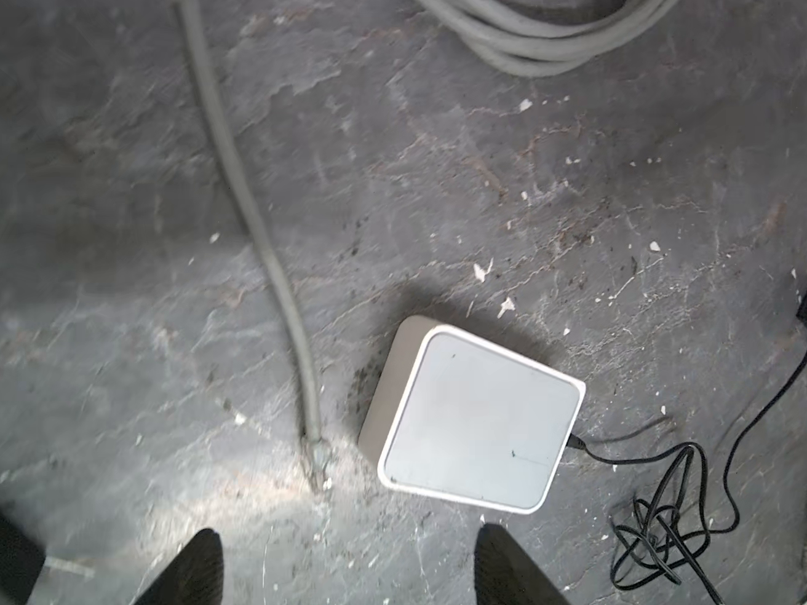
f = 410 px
The white switch right of the gripper?
A) Yes
B) No

A

Which way, and how far, should the hand shift sideways to be centered on the plug? No need to be exact.

left 12 millimetres

gripper pushed 200 millimetres where it points... still short of the white switch?
A) No
B) Yes

A

What forward distance along the gripper's pointing direction separates the fingertips from the plug?
A) 78 millimetres
B) 47 millimetres
C) 17 millimetres
D) 28 millimetres

A

